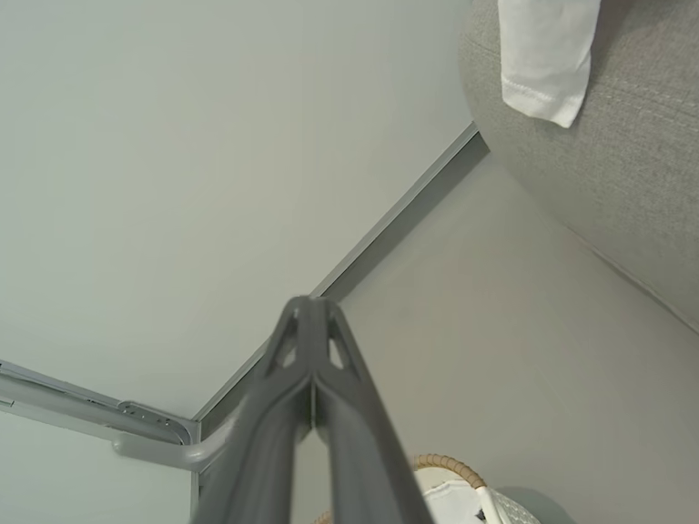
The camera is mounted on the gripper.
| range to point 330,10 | 60.5 centimeters. |
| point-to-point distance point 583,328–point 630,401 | 9.5 centimeters. |
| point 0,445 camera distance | 62.5 centimeters. |
